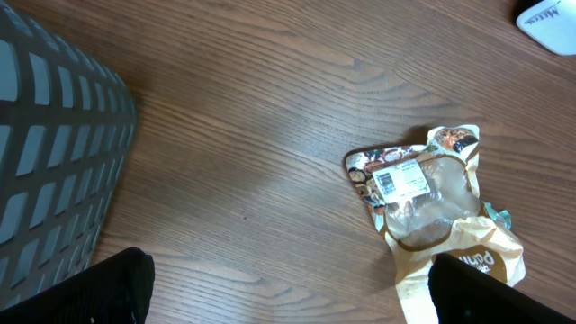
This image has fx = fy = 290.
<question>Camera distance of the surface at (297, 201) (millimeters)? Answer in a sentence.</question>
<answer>Measured from the camera, the surface at (297, 201) is 351 millimetres away.</answer>
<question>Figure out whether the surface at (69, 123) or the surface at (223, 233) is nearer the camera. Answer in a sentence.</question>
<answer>Of the surface at (223, 233) and the surface at (69, 123), nearest the camera position is the surface at (69, 123).</answer>
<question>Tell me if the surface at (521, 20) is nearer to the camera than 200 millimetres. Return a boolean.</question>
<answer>False</answer>
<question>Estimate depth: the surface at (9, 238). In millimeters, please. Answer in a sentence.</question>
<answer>The range from the camera to the surface at (9, 238) is 147 millimetres.</answer>
